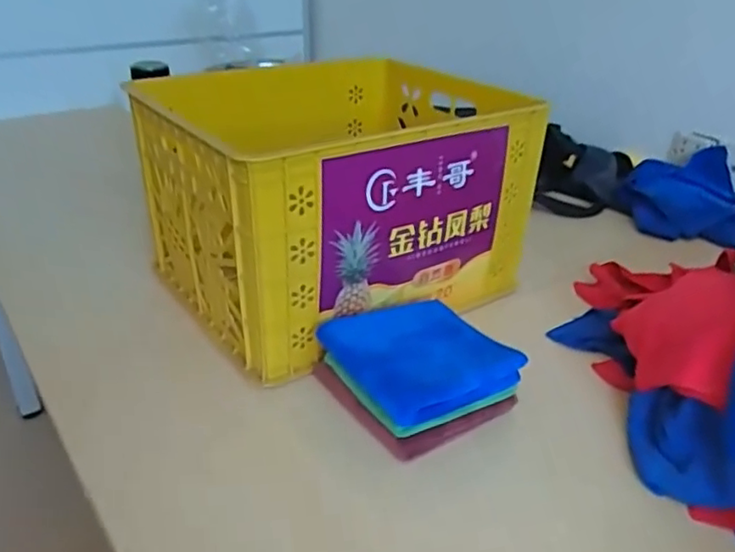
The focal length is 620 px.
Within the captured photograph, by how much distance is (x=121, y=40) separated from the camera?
2513mm

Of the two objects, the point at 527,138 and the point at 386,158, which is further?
the point at 527,138

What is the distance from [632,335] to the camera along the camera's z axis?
0.790m

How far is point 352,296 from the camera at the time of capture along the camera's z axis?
2.561 ft

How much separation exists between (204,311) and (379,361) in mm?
309

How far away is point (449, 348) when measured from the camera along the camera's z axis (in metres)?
0.716

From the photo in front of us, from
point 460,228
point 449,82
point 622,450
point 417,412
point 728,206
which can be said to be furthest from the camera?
point 728,206

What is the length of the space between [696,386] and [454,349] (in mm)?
252

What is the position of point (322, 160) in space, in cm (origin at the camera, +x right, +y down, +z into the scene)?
(-4.9, -12.5, 67.2)

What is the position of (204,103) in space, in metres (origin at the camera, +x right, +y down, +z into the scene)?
(-0.284, -0.302, 1.092)

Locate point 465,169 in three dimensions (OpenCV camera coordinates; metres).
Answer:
(0.129, -0.140, 0.821)

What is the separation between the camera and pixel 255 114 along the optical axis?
112.0 cm

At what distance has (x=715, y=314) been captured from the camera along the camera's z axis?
675mm

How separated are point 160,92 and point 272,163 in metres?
0.513

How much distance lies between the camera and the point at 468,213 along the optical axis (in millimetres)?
854

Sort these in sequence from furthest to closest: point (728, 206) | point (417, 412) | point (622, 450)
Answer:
point (728, 206) → point (622, 450) → point (417, 412)

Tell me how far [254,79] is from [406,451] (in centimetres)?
69.2

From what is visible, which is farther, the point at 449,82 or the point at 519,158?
the point at 449,82

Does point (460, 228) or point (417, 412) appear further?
point (460, 228)

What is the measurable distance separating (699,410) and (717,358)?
0.056 m

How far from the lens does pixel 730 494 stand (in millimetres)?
593

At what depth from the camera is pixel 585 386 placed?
2.593 ft

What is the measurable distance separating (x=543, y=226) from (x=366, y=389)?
798 millimetres
